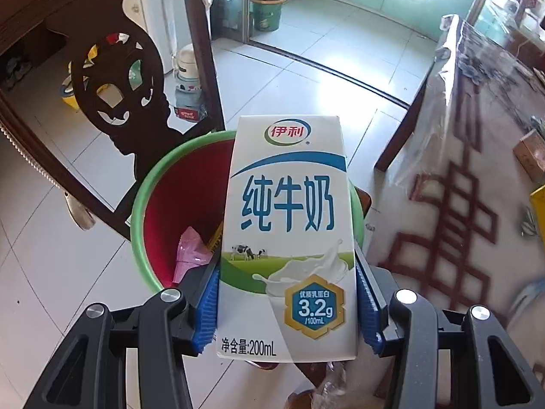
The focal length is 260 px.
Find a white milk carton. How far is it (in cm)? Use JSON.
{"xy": [289, 239], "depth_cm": 9.8}
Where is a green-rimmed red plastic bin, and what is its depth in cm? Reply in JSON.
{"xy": [160, 192], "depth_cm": 28.4}
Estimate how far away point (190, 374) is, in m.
0.651
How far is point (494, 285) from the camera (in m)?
0.167
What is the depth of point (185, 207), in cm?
34.0
